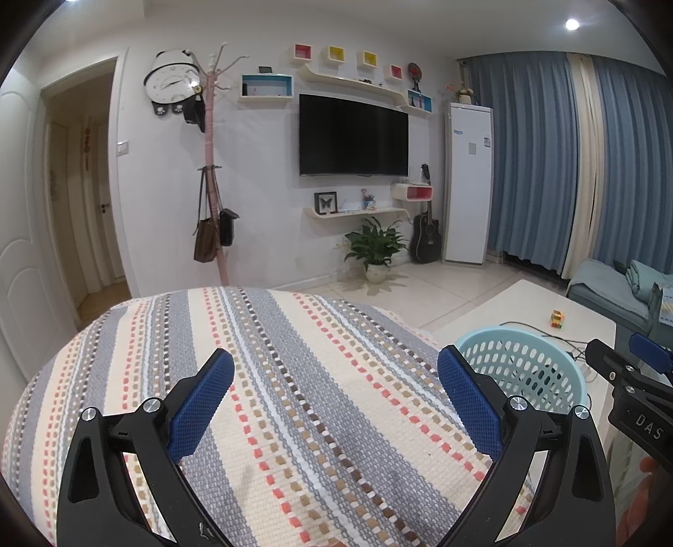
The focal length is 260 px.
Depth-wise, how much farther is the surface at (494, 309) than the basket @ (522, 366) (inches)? 22.3
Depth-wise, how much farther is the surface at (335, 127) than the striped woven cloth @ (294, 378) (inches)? 57.3
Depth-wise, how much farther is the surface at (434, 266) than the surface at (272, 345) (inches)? 87.5
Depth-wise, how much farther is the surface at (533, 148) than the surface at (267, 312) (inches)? 56.7
